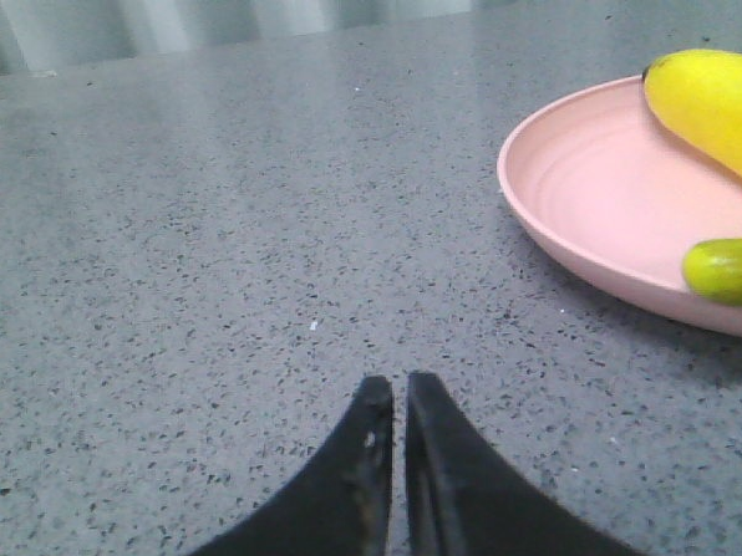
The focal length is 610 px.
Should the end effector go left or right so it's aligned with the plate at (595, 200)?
right
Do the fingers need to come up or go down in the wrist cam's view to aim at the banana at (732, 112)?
up
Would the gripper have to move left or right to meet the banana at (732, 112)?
right
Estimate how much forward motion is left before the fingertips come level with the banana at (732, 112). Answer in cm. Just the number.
14.5
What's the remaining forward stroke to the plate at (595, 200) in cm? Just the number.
15.9
